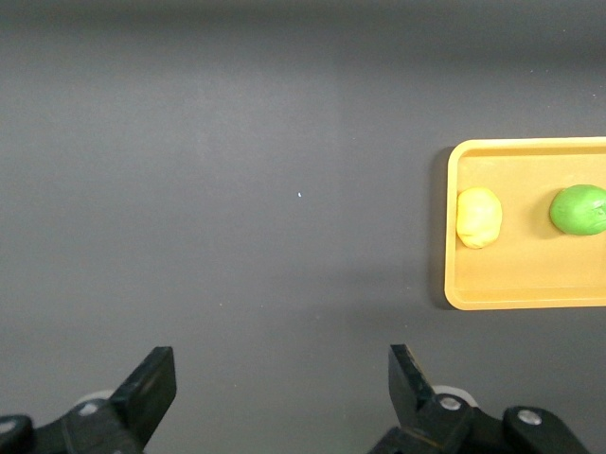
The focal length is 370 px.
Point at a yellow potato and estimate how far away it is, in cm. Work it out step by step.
Pixel: (478, 205)
Endpoints: (479, 187), (479, 248)
Apparent span = 248 - 187 = 61 px
True span ≈ 9.0 cm
Distance = focal length × true span / apparent span = 370 × 9.0 / 61 = 54.6 cm
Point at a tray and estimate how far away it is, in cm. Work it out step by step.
Pixel: (537, 267)
Endpoints: (525, 139), (525, 307)
Apparent span = 307 - 139 = 168 px
True span ≈ 25.9 cm
Distance = focal length × true span / apparent span = 370 × 25.9 / 168 = 57.0 cm
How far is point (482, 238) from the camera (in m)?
0.537
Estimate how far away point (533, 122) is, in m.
0.560
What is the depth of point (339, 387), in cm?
61.6
